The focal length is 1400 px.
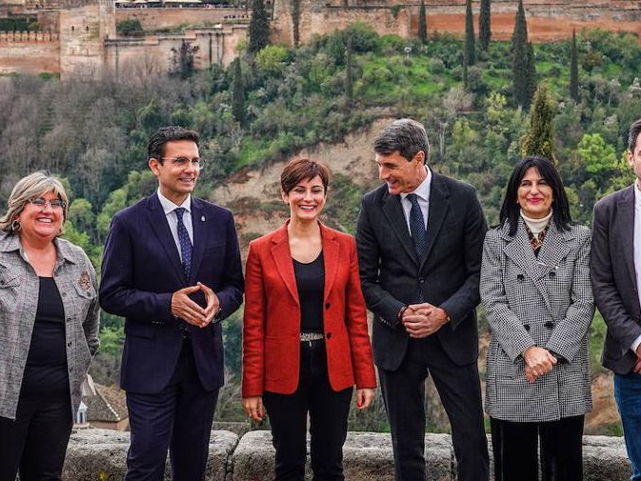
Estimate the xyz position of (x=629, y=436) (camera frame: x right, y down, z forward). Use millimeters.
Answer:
(1224, 778, 5504)

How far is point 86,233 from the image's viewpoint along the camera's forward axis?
3772 centimetres

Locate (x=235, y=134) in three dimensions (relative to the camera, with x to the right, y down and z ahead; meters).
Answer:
(-2.37, -2.97, 39.34)

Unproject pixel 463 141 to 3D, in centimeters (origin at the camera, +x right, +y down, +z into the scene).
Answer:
(368, -255, 3596)

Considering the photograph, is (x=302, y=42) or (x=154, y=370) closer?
(x=154, y=370)

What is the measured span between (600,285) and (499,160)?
29818mm

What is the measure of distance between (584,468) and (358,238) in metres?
1.37

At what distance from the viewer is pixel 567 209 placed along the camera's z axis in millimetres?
5675

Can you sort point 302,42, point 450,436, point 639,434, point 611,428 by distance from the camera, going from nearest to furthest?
1. point 639,434
2. point 450,436
3. point 611,428
4. point 302,42

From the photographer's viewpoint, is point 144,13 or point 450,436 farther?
point 144,13

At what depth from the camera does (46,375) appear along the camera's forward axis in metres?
5.56

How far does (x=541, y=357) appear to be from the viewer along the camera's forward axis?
17.9 ft

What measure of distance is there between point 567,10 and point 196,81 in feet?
37.6

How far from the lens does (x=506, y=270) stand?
5648 millimetres

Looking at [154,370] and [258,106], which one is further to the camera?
[258,106]

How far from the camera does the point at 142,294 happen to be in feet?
18.5

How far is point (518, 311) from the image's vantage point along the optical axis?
220 inches

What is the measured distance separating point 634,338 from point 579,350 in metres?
0.23

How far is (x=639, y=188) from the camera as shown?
5.59 meters

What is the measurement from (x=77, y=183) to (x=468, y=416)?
36376 mm

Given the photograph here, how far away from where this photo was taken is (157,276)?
225 inches

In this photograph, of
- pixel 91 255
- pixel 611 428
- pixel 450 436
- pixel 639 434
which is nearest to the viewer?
pixel 639 434

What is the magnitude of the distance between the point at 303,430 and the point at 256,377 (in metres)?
0.30
